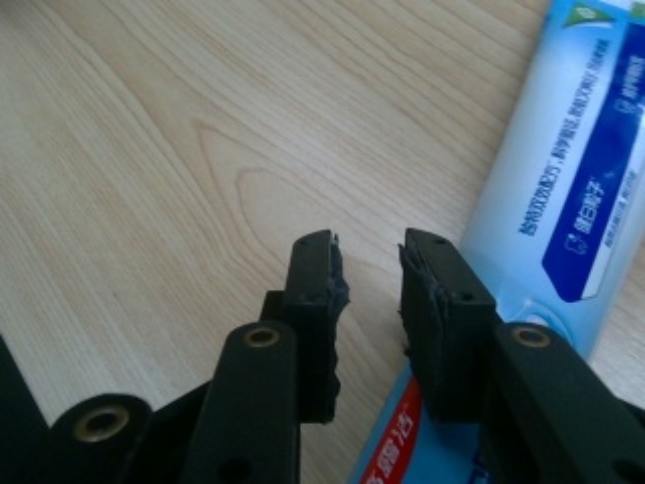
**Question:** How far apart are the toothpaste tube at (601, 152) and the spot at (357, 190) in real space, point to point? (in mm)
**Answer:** About 72 millimetres.

